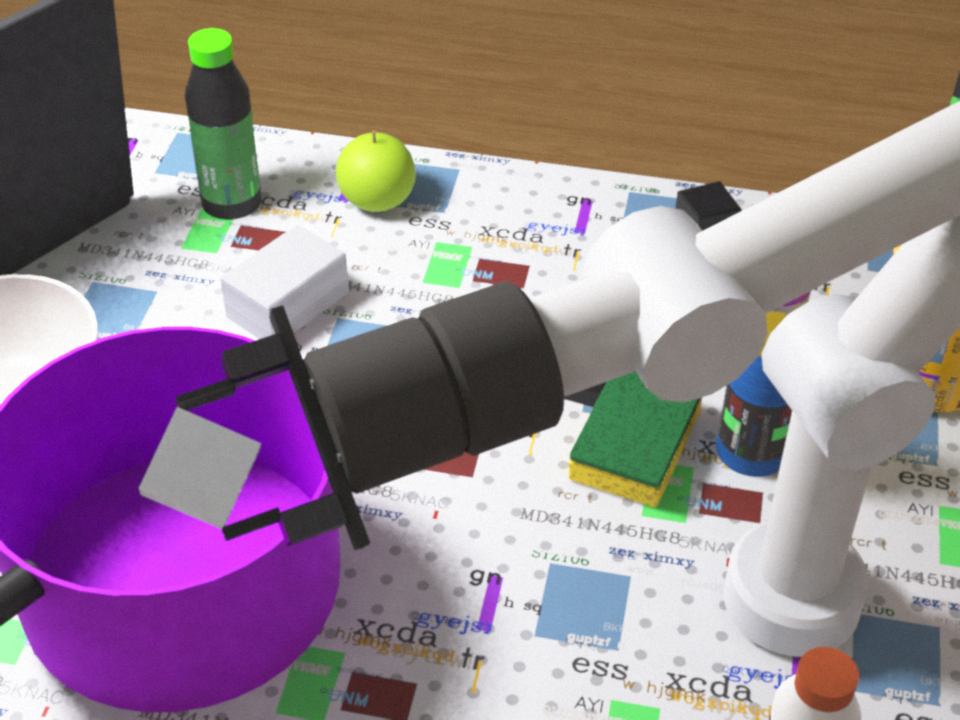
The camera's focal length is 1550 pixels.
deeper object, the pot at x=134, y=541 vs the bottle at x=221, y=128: the bottle
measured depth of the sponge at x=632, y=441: 99.4 centimetres
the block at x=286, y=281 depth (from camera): 107.7 centimetres
